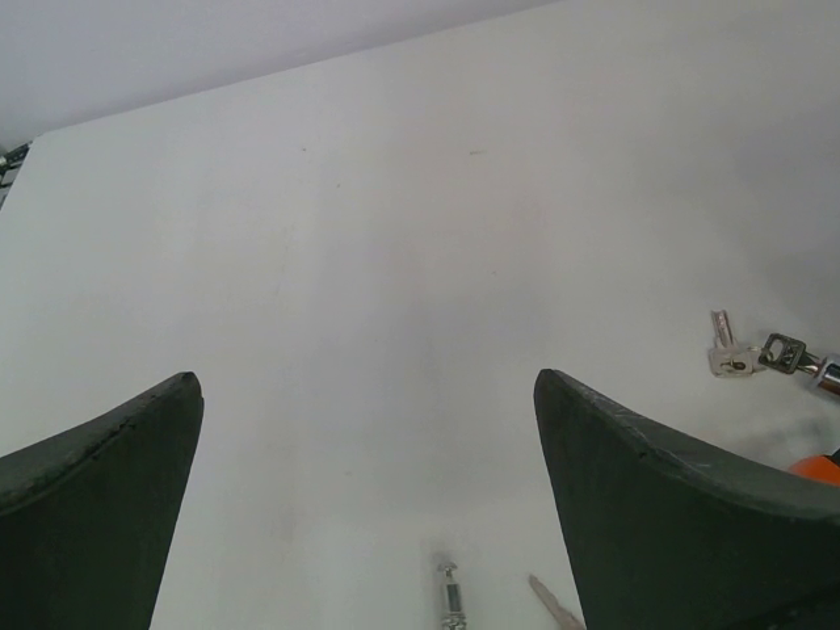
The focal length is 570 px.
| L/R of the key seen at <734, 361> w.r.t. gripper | Right |
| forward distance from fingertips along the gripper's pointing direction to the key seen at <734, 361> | 3.3 inches |
